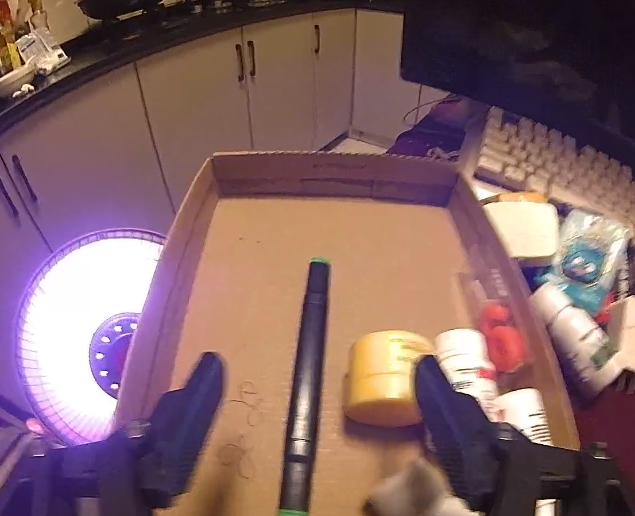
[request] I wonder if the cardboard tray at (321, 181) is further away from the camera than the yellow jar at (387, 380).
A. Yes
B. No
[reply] A. Yes
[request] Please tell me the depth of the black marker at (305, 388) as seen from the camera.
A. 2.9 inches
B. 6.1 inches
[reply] B. 6.1 inches
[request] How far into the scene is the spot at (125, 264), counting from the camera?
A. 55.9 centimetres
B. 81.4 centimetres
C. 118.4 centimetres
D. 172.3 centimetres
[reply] A. 55.9 centimetres
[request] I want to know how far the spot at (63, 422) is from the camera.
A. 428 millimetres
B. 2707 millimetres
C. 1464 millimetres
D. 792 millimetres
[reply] A. 428 millimetres
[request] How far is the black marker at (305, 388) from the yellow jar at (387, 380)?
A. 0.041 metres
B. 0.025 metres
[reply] A. 0.041 metres
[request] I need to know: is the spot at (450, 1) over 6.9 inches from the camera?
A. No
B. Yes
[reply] B. Yes
